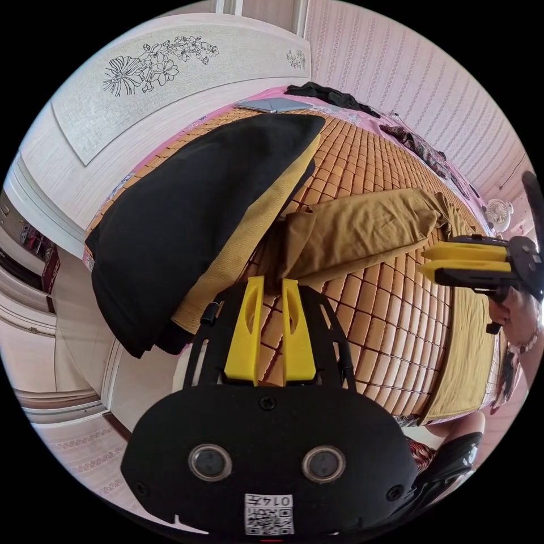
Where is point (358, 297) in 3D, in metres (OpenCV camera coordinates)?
(0.102, 0.023, 0.175)

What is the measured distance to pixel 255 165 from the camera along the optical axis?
0.131 metres

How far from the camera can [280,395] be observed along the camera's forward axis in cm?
4.8

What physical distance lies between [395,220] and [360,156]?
206 mm

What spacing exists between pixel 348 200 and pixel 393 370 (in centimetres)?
25.3

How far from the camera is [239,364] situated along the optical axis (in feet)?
0.207

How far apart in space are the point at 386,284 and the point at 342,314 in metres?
0.078

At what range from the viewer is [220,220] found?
13.0 cm

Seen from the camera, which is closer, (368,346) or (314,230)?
(368,346)

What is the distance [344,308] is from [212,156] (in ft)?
0.753

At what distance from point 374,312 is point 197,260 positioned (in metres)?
0.198

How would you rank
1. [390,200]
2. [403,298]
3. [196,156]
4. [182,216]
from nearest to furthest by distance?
[182,216]
[196,156]
[403,298]
[390,200]

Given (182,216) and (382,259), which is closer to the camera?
(182,216)

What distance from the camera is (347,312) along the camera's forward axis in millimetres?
169

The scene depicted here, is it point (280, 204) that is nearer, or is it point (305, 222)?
point (280, 204)

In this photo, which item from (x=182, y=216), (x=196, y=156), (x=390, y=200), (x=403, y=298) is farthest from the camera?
(x=390, y=200)

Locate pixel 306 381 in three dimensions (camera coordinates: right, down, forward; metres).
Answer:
(0.014, 0.044, 0.059)

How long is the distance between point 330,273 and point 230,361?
0.153 metres

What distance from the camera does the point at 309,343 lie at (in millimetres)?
73

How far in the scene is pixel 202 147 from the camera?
15.3 cm

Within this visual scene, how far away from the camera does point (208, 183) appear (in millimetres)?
130

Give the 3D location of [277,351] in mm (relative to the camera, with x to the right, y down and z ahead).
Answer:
(4, 75, 155)

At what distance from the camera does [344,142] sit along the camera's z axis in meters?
0.307
